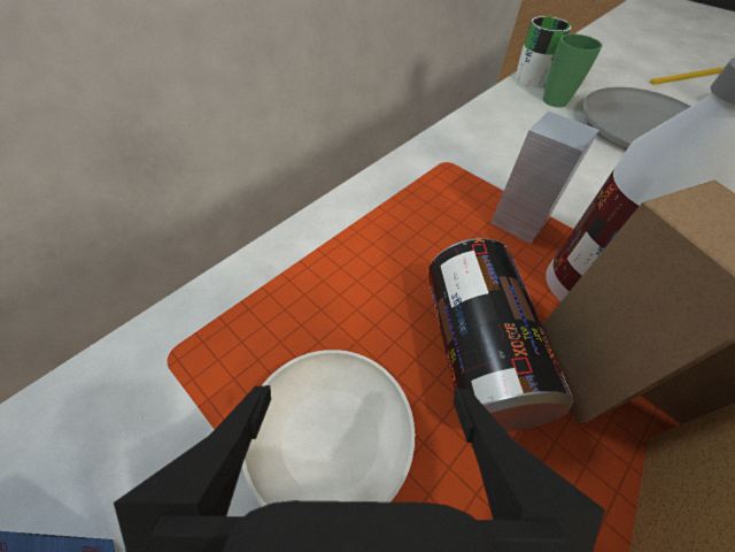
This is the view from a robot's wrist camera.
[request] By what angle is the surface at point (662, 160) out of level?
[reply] 62 degrees
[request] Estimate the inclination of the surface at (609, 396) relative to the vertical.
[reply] 0 degrees
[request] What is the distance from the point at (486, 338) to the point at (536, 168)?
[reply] 6.5 inches
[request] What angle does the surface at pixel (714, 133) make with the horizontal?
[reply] 62 degrees
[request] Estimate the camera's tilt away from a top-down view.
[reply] 37 degrees
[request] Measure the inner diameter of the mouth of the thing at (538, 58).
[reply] 1.9 inches
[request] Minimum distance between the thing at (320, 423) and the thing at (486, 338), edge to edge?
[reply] 1.2 inches
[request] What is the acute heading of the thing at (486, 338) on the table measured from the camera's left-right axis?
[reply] 85 degrees
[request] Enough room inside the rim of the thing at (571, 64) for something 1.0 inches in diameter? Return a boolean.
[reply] True
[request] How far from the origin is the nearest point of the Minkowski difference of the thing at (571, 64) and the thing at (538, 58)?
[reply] 0.5 inches
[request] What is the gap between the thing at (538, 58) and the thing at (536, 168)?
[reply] 11.0 inches
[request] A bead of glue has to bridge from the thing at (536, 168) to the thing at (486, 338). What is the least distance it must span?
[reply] 2.7 inches
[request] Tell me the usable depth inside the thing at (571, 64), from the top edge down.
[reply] 2.7 inches
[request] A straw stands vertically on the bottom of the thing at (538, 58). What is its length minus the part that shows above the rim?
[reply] 2.7 inches
